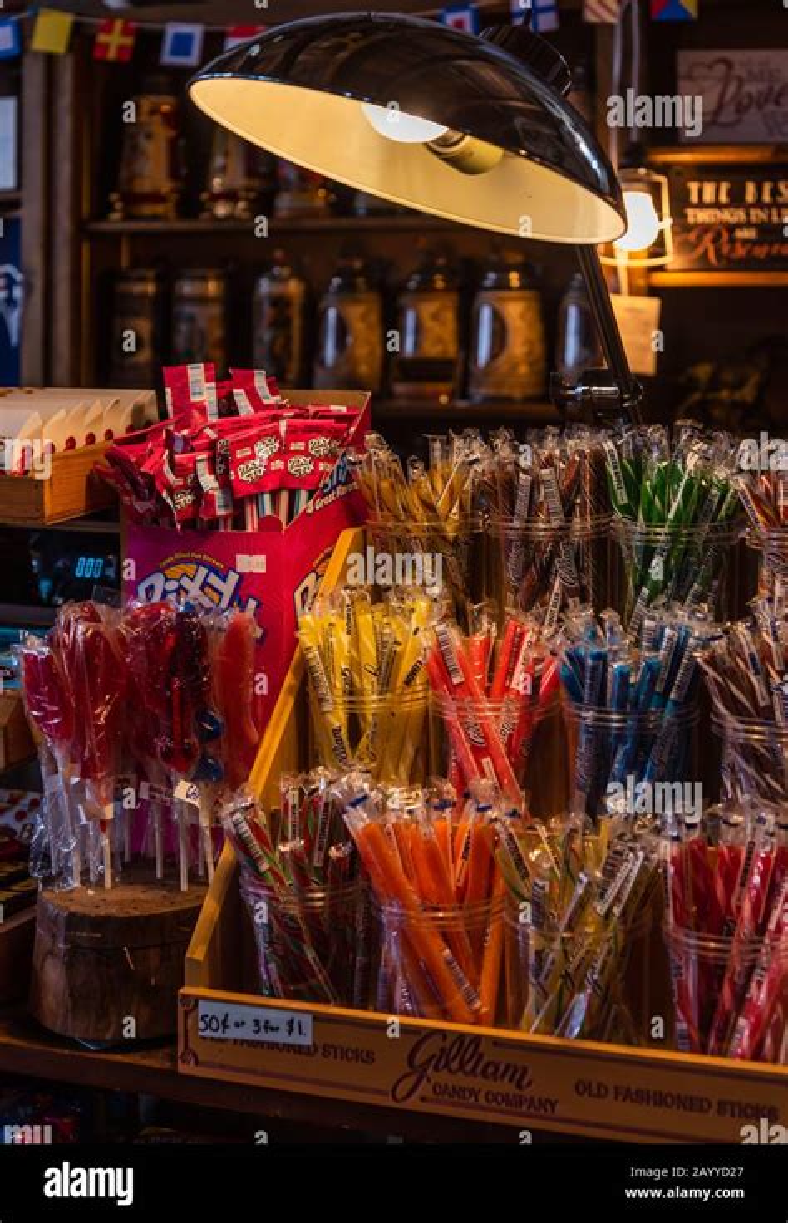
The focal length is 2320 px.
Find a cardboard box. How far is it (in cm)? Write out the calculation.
Position in the image: (256, 560)
Opposite edges: (147, 600), (366, 431)
Apparent size = √((366 - 147)² + (600 - 431)²) = 277 px
Real size ≈ 20.1 cm
Distance from the camera = focal length · real size / apparent size = 2320 · 20.1 / 277 = 168.3 cm
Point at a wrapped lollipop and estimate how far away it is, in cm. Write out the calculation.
Position in the image: (95, 710)
Opposite edges: (88, 604), (108, 886)
Apparent size = √((108 - 88)² + (886 - 604)²) = 283 px
Real size ≈ 19.3 cm
Distance from the camera = focal length · real size / apparent size = 2320 · 19.3 / 283 = 158.2 cm
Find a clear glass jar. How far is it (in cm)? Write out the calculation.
Position in the image: (581, 976)
Opposite edges: (506, 967), (657, 986)
Apparent size = √((657 - 506)² + (986 - 967)²) = 152 px
Real size ≈ 9.3 cm
Distance from the camera = focal length · real size / apparent size = 2320 · 9.3 / 152 = 141.9 cm
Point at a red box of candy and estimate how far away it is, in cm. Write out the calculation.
Position in the image: (240, 502)
Opposite edges: (246, 373), (260, 725)
Apparent size = √((260 - 246)² + (725 - 373)²) = 352 px
Real size ≈ 25.9 cm
Distance from the camera = focal length · real size / apparent size = 2320 · 25.9 / 352 = 170.7 cm
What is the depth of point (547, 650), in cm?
156.3
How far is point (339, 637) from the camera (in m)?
1.605
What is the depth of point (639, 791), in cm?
150.2
